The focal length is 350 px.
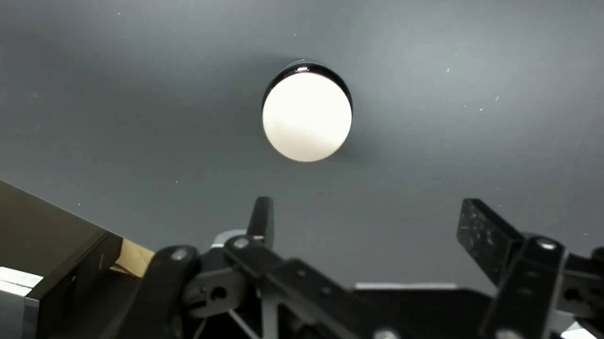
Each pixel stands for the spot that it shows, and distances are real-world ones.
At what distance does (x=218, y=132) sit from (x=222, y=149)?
0.02 metres

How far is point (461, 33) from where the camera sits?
30.4cm

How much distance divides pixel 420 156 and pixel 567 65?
14.9 centimetres

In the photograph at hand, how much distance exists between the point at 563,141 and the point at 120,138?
0.43 m

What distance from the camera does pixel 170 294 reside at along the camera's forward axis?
0.293 feet

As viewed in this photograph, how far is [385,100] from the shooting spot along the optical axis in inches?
12.76

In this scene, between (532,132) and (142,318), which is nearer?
(142,318)

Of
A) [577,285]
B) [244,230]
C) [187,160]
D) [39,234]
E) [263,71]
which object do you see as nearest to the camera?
[577,285]

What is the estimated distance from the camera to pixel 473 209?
147 mm

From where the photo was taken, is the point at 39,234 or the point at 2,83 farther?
the point at 39,234

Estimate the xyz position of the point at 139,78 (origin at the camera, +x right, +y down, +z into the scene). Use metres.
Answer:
(-0.150, -0.085, 0.318)

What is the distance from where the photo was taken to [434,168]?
347 millimetres

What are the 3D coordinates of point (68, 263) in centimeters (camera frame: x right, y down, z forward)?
(-63.3, 25.1, 93.3)

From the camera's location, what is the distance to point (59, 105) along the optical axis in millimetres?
327

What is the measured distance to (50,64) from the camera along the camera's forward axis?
314mm

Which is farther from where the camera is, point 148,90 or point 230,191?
point 230,191

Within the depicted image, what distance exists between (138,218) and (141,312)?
1.039ft

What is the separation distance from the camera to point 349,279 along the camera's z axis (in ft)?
1.30

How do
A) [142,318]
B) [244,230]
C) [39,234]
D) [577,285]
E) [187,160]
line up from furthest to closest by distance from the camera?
[39,234], [244,230], [187,160], [577,285], [142,318]

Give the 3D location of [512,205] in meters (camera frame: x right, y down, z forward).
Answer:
(0.217, 0.036, 0.361)

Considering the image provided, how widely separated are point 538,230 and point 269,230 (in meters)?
0.36

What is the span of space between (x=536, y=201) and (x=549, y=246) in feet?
0.97

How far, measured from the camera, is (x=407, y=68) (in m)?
0.31
